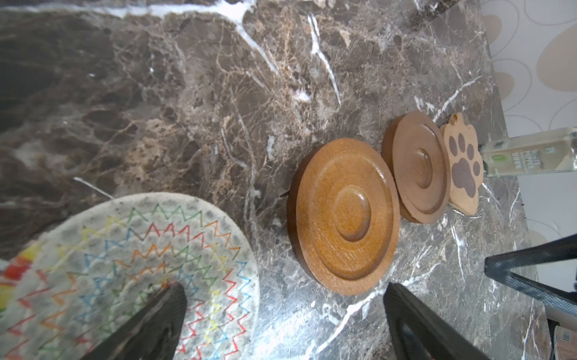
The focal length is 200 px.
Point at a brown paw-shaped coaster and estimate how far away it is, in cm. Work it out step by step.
Pixel: (459, 134)
Edge pixels: (457, 113), (469, 214)
Apparent span = √((469 − 457)² + (214 − 113)²) = 102 px
True span ≈ 12.6 cm
Depth = focal length × true span / apparent span = 200 × 12.6 / 102 = 24.7 cm
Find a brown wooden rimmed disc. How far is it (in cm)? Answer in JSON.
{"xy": [343, 200], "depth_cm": 15.3}
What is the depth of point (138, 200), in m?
0.09
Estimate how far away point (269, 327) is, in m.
0.12
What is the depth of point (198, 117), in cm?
11.4
